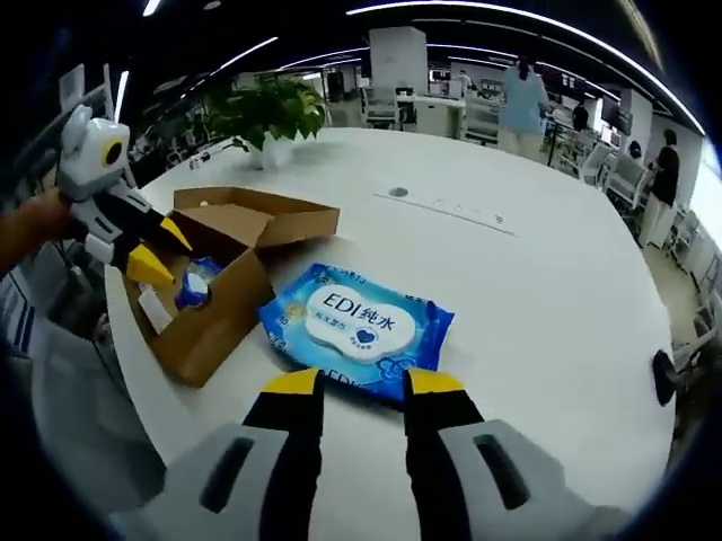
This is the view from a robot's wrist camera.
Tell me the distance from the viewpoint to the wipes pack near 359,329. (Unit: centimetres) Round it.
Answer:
The wipes pack near 359,329 sits about 21 cm away.
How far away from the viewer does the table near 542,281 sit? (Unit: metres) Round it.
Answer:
Roughly 0.28 m from the viewpoint.
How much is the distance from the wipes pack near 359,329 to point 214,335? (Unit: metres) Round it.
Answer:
Looks like 0.15 m.
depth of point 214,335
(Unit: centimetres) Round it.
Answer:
It's 21 cm away.
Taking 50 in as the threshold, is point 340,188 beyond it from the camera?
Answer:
no
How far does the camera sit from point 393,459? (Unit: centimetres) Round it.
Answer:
Close to 15 cm.
